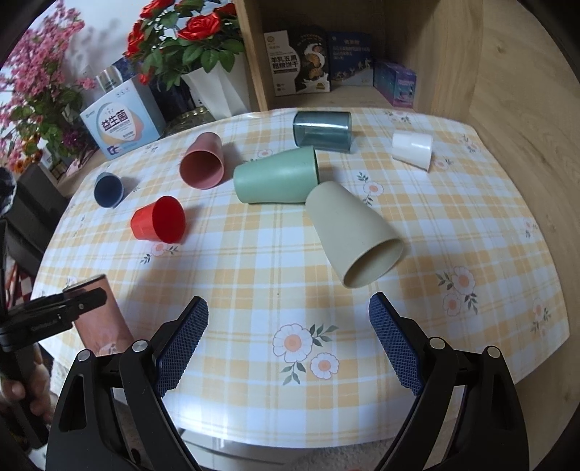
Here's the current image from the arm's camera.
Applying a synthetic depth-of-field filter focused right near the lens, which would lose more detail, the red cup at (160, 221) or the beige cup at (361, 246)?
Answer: the red cup
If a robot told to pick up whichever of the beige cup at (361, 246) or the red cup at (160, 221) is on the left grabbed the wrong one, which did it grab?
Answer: the beige cup
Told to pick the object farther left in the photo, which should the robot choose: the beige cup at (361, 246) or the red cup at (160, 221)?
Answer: the red cup
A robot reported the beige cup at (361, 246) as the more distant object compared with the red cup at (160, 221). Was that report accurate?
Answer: no
